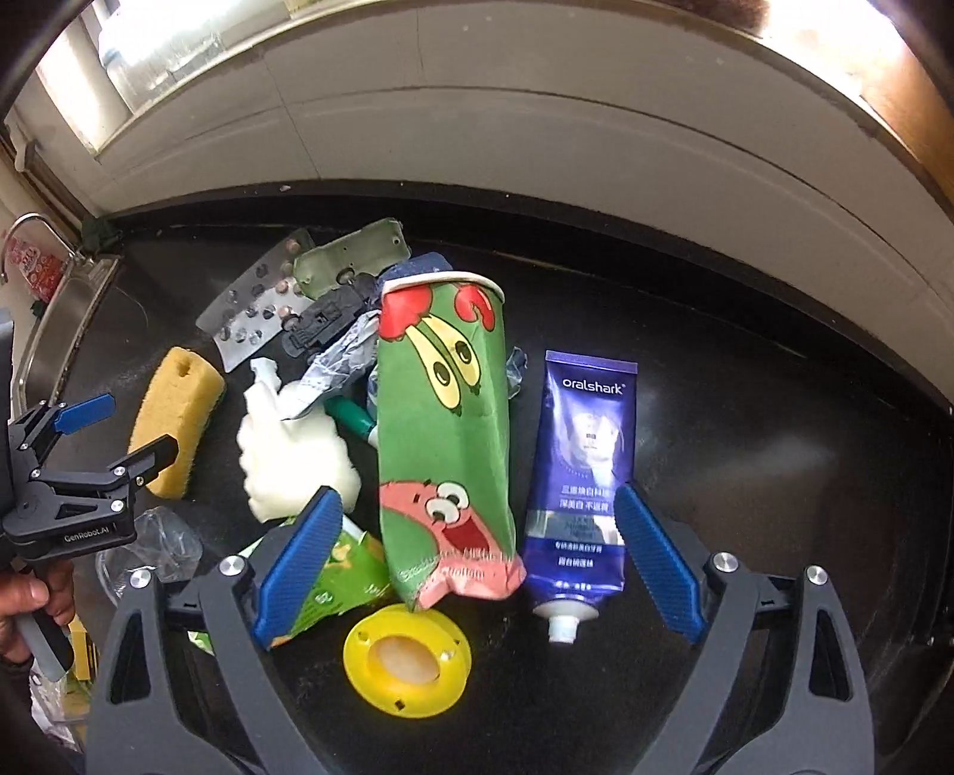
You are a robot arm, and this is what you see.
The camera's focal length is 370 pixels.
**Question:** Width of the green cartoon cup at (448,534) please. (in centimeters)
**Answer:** 4.9 cm

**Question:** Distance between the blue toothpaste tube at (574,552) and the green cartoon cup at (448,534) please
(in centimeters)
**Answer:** 6.3 cm

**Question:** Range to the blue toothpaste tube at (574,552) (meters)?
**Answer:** 0.155 m

